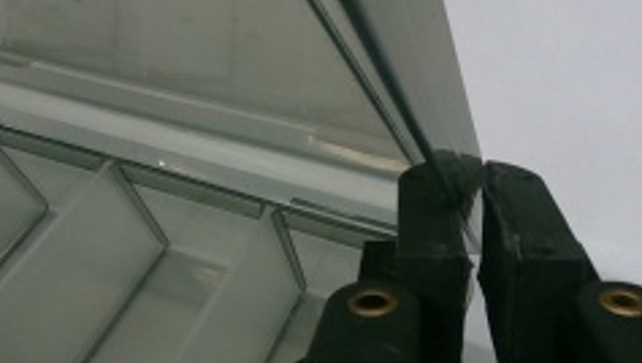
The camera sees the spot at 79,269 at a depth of 16 centimeters.
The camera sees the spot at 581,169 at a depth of 19 centimeters.
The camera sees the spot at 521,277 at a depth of 7 centimeters.
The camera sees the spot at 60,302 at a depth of 16 centimeters.
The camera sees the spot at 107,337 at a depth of 18 centimeters.
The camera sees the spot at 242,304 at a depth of 15 centimeters.
